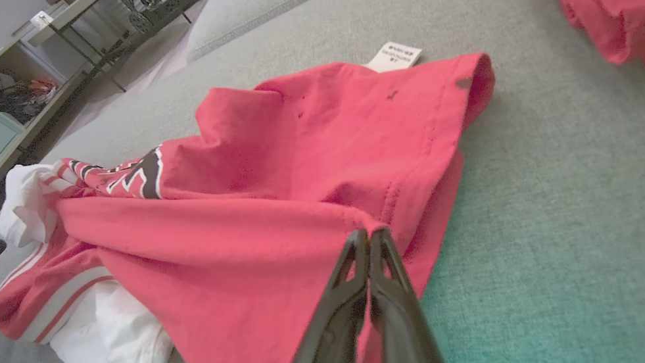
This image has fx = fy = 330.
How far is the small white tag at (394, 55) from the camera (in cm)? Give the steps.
Real size ≈ 3.2 cm
Edges: (372, 59), (421, 51)
Size in the image = sqrt((421 - 372)^2 + (59 - 51)^2) = 50 px
Depth = focal length * real size / size in the image = 330 * 3.2 / 50 = 21.1 cm
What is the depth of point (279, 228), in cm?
13.1
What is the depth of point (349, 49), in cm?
24.3
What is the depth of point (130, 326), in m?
0.183
